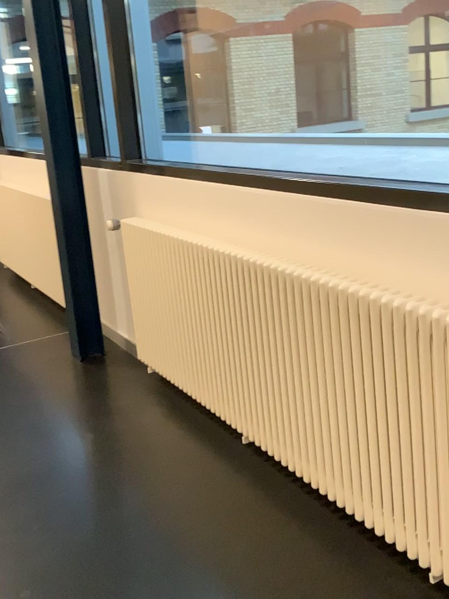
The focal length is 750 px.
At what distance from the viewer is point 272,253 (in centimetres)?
261

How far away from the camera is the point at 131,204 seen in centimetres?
383

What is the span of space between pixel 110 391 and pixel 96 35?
184 centimetres

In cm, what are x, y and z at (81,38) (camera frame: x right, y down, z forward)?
(-82, -149, 417)

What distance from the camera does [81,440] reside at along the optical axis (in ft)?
10.6

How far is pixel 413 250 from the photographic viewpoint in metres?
2.02

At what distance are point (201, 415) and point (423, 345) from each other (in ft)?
5.34

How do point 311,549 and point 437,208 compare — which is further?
point 311,549

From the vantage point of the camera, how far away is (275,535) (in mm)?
2459

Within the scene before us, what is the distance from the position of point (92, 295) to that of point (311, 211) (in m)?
1.99

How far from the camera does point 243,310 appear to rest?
8.86 feet

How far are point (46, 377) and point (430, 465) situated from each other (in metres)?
2.49

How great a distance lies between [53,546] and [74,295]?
1.77 m

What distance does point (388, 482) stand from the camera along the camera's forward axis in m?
2.15

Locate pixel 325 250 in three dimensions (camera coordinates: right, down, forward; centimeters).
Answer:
(32, -16, 237)

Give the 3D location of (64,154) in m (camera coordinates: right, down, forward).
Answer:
(-0.84, -0.76, 3.87)

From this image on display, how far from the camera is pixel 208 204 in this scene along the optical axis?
302 cm

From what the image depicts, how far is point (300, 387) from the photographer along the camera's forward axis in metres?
2.47

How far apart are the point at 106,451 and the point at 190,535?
0.74 meters
